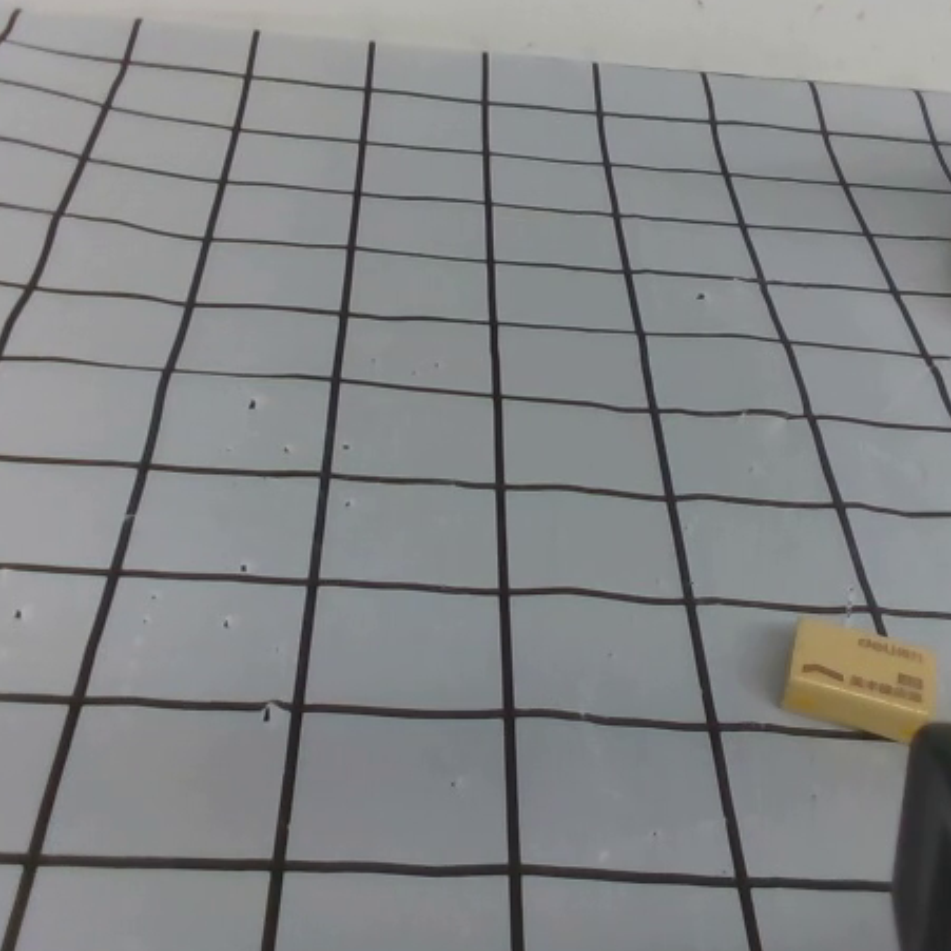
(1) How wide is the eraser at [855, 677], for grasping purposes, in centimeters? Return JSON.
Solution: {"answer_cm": 2.2}
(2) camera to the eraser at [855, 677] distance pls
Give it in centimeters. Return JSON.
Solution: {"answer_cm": 29.3}
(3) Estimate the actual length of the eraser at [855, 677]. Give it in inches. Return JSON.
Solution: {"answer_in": 1.3}
